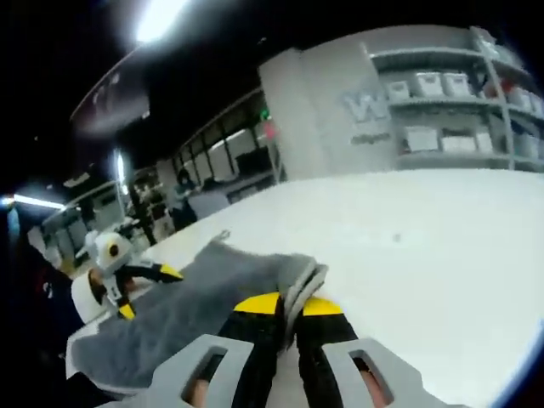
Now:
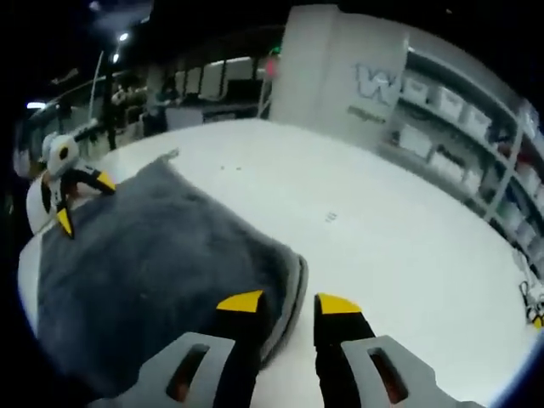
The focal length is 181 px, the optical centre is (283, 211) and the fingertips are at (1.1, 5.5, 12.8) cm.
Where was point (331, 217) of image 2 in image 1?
[396, 237]
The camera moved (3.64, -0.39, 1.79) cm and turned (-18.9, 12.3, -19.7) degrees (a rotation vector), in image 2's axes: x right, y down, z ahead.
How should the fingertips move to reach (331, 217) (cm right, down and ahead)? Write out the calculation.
In image 1: (396, 237)
Lens distortion: too large to triangulate
Estimated depth ≈ 26.5 cm
Right of the camera ≈ 7.3 cm
Down from the camera ≈ 0.9 cm
From the fingertips = (right, down, depth) - fingertips = (7.3, 0.9, 26.5) - (1.1, 5.5, 12.8) = (6.2, -4.6, 13.7) cm
Between the fingers? no
